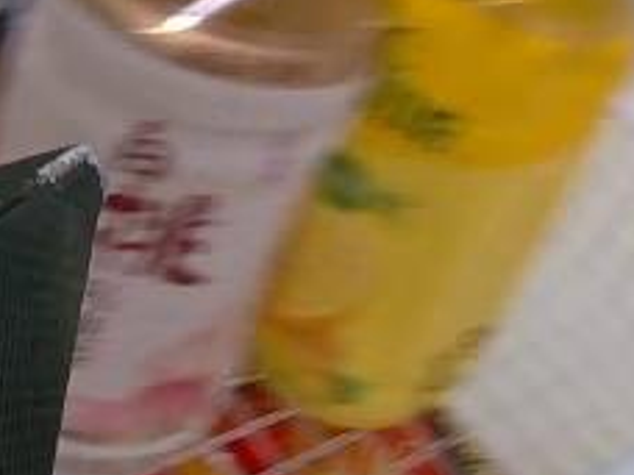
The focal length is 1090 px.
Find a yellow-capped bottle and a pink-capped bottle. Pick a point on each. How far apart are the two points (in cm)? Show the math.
Yellow-capped bottle: at (515, 40), depth ≈ 22.4 cm
Pink-capped bottle: at (196, 40), depth ≈ 16.6 cm
Gap across the image ≈ 5.5 cm
Depth gap = 22.4 − 16.6 = 5.8 cm
Straight-line distance = √(gap across the image² + depth gap²) = √(5.5² + 5.8²) = 8.0 cm
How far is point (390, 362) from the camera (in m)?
0.275
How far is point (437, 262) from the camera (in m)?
0.255
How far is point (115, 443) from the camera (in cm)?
20.9
